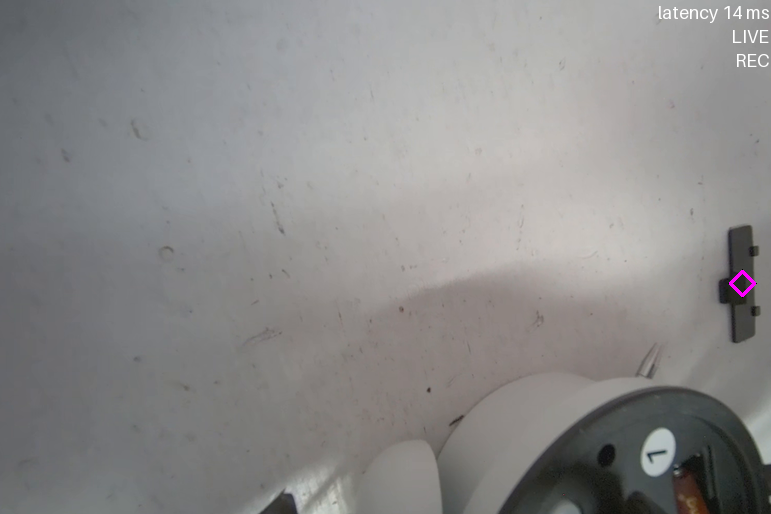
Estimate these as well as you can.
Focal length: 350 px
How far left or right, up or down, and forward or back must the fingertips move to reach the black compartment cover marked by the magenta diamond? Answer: right by 166 millimetres, up by 11 millimetres, forward by 105 millimetres
